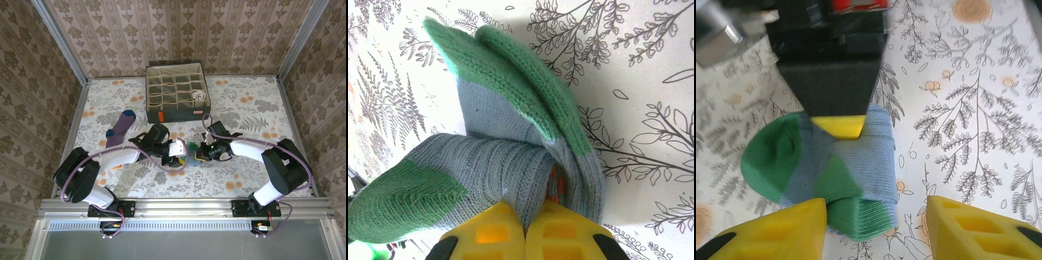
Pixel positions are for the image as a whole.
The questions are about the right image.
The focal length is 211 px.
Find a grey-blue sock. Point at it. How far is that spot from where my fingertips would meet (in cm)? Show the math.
Where the fingertips would meet: pixel (874, 207), depth ≈ 9.4 cm
Grey-blue sock: pixel (831, 173), depth ≈ 12.8 cm
Forward = object depth − fingertip depth = 12.8 − 9.4 = 3.4 cm
Right of the fingertips ≈ -2.5 cm
Down from the fingertips ≈ -0.8 cm
Distance = √(forward² + right² + down²) = √(3.4² + (-2.5)² + (-0.8)²) = 4.3 cm
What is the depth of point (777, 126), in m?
0.17
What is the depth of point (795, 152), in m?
0.18
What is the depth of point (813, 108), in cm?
12.5
